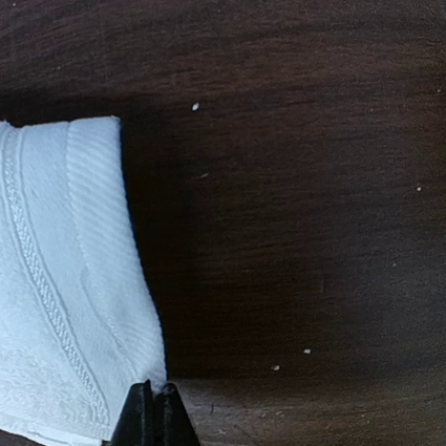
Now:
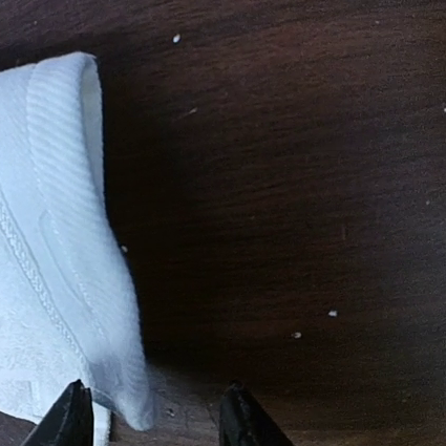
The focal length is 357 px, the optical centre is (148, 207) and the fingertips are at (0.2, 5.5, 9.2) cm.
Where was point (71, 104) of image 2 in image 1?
[116, 180]
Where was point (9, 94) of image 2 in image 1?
[49, 160]
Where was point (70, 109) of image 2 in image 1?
[115, 185]
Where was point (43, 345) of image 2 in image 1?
[49, 384]
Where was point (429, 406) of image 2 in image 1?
[385, 429]
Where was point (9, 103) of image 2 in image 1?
[50, 168]
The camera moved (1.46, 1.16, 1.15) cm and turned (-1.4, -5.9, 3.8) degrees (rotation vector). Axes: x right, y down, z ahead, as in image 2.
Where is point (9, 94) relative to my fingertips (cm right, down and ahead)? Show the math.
Match in image 1: (49, 160)
Lens distortion: too large to triangulate
Depth by eye ≈ 7.9 cm
Right of the camera ≈ -3.4 cm
Down from the camera ≈ -2.7 cm
From the fingertips = (right, down, depth) − fingertips = (-3.4, -2.7, 7.9) − (0.2, 5.5, 9.2) = (-3.6, -8.2, -1.3) cm
If I closed now, would that point be between the fingertips? no
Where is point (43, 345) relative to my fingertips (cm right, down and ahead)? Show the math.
Match in image 1: (49, 384)
Lens distortion: noticeable, but triangulation still works here
Without the rotation = (49, 384) rotated by (1.4, 5.9, -3.8) degrees = (100, 374)
Shift in x = 100 − 43 = 57 px
Pixels from centre = 100 − 148 = -48 px
Depth = (focal length × move right − pixels from centre × move ahead) / shift = (357 × 1.46 − (-48) × 1.15) / 57 = (521.22 − (-55.2)) / 57 = 576.42 / 57 = 10.1 cm
Right of the camera ≈ -3.2 cm
Down from the camera ≈ 4.2 cm
From the fingertips = (right, down, depth) − fingertips = (-3.2, 4.2, 10.1) − (0.2, 5.5, 9.2) = (-3.4, -1.3, 0.9) cm
If I closed now, would that point be between the fingertips? maybe
